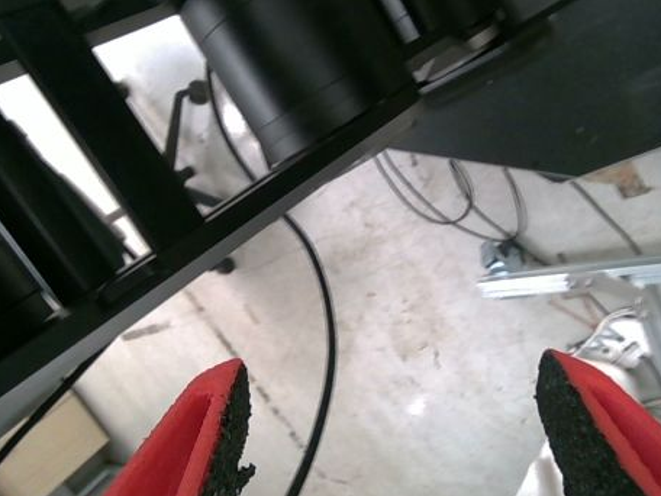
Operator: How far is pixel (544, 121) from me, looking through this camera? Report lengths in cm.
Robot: 76 centimeters
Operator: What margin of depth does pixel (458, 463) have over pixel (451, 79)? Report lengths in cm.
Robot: 109 centimeters
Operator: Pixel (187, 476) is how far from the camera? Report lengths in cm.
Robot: 7 centimeters
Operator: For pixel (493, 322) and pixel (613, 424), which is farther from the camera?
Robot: pixel (493, 322)
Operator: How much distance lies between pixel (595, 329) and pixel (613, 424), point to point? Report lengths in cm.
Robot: 133 centimeters
